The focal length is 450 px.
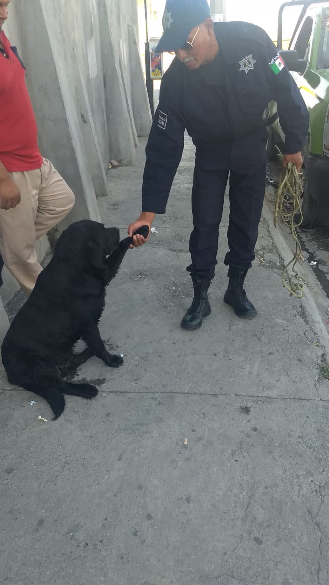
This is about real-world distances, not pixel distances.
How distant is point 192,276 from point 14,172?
1346 mm

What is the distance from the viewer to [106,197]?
18.5ft

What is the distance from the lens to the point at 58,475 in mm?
2056

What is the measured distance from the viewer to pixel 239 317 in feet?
10.5

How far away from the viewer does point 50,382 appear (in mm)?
2446

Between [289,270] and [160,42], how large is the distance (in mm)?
2194

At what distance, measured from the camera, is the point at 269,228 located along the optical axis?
4.62 m

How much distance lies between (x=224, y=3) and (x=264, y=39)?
11.9 metres

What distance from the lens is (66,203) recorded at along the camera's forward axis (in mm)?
3125

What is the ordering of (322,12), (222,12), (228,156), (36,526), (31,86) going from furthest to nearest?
1. (222,12)
2. (322,12)
3. (31,86)
4. (228,156)
5. (36,526)

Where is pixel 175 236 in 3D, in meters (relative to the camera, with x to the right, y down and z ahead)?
(0.11, -0.56, 4.54)

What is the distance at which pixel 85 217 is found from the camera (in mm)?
4184

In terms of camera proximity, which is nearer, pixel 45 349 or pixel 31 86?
pixel 45 349

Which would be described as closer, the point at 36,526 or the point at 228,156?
the point at 36,526

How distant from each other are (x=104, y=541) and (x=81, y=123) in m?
4.14

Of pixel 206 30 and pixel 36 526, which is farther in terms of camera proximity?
pixel 206 30

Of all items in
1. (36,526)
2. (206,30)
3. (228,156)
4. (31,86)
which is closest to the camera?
(36,526)

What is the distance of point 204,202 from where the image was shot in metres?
2.96

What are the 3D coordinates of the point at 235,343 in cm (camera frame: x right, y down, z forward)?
(46, 33, 294)

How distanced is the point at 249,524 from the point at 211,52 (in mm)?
2335

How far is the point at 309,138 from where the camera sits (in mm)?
4045

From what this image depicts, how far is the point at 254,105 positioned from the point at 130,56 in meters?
7.08

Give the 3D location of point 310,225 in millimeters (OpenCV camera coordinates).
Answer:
(1503, -696, 4686)
